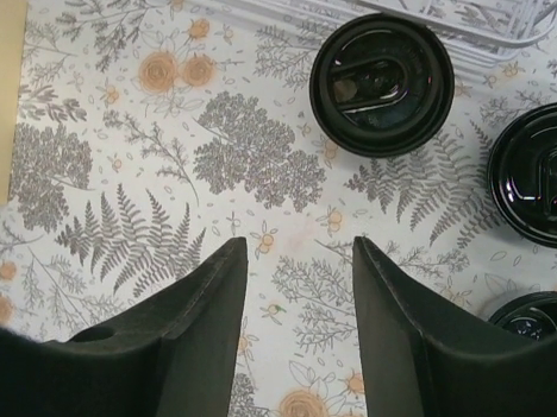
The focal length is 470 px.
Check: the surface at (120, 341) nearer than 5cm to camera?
no
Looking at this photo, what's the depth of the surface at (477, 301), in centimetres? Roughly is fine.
35cm
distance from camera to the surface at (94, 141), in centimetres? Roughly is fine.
45cm
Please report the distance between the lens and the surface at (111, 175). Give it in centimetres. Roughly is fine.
45cm
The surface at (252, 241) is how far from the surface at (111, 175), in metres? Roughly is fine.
0.15m
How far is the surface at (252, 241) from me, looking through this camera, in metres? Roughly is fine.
0.41m
